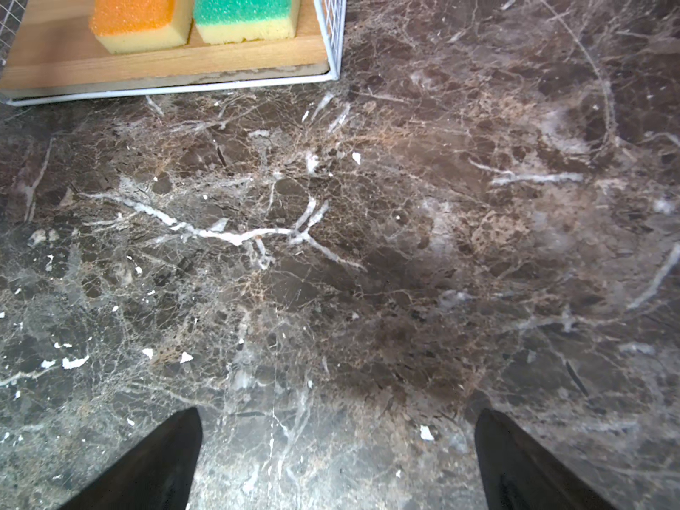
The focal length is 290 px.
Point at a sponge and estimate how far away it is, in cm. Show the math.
Position in the image: (227, 20)
Endpoints: (195, 22), (296, 22)
Size in pixels = 296 − 195 = 101 px
True size ≈ 7.1 cm
Depth = focal length × true size / size in pixels = 290 × 7.1 / 101 = 20.4 cm
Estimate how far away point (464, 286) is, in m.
0.16
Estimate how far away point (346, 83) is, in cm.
20.4
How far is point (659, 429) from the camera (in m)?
0.14
